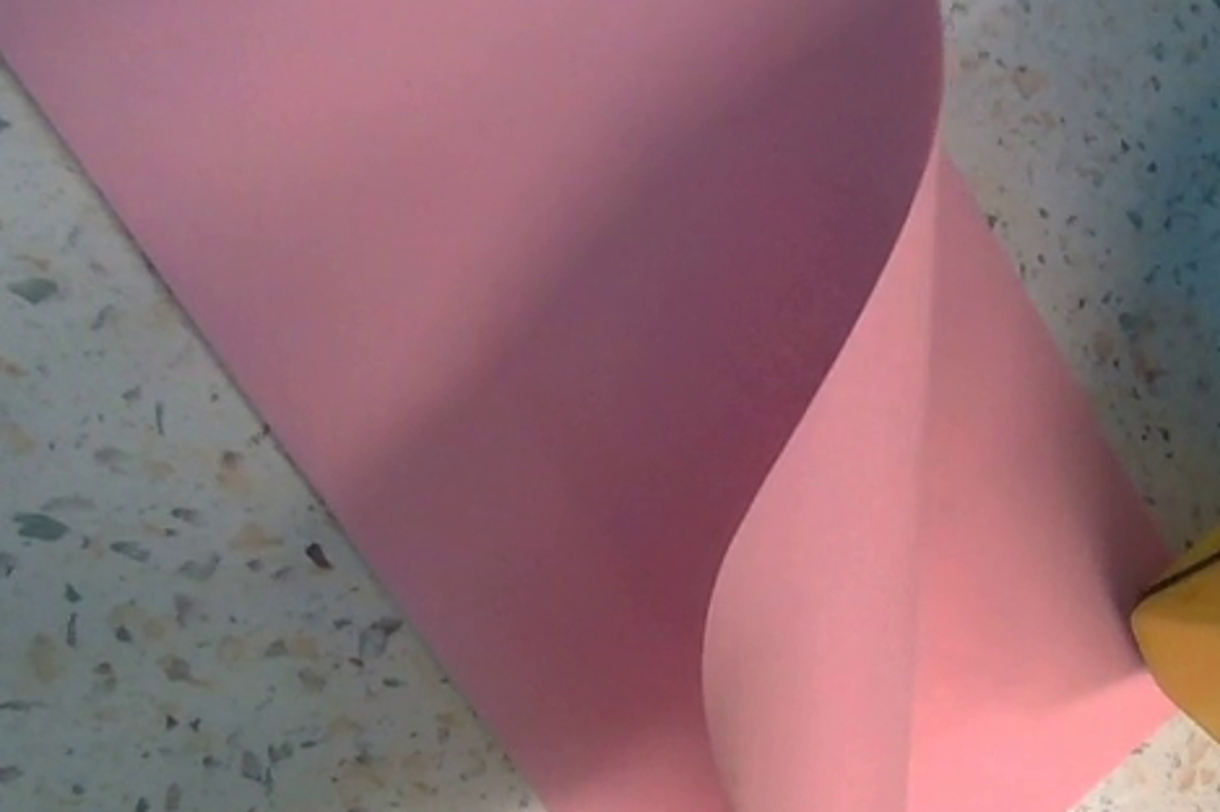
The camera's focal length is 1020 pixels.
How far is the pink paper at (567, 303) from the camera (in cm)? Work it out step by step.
Physical size ≈ 10.6 cm
Edges: (316, 485), (938, 36)
Apparent size = √((938 - 316)² + (485 - 36)²) = 767 px
Distance from the camera = focal length × physical size / apparent size = 1020 × 10.6 / 767 = 14.1 cm
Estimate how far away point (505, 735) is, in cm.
12.9
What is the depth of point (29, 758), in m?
0.11
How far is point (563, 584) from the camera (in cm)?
13.1
